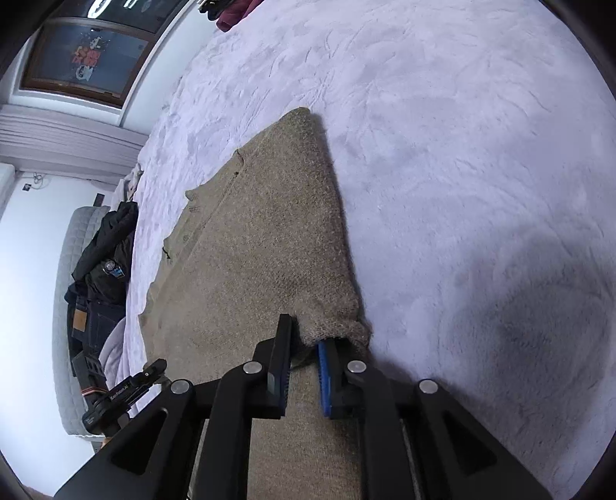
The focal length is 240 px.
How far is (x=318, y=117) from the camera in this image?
0.143 m

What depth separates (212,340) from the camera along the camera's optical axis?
0.179m

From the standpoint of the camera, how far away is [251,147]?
0.183 meters

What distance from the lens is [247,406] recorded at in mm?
64

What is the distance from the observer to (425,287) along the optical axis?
0.272ft

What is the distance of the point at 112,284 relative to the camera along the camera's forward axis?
65.9 cm

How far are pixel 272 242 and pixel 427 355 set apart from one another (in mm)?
102

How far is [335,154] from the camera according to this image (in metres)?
0.129

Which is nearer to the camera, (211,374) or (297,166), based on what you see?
(297,166)

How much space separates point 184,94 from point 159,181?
33.2cm

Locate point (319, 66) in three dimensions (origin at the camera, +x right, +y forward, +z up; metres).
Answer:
(0.014, 0.143, 0.161)

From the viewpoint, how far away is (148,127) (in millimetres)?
1424

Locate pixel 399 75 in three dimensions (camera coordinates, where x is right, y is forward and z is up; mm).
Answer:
(56, 95, 109)

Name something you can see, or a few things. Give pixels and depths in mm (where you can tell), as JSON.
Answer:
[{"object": "bedspread", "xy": [462, 154], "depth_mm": 74}, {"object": "grey quilted headboard", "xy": [62, 307]}]

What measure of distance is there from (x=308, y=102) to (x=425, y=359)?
18.0cm

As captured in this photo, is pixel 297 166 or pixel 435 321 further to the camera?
pixel 297 166

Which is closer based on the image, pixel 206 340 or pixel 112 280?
pixel 206 340

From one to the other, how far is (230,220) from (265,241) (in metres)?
0.051
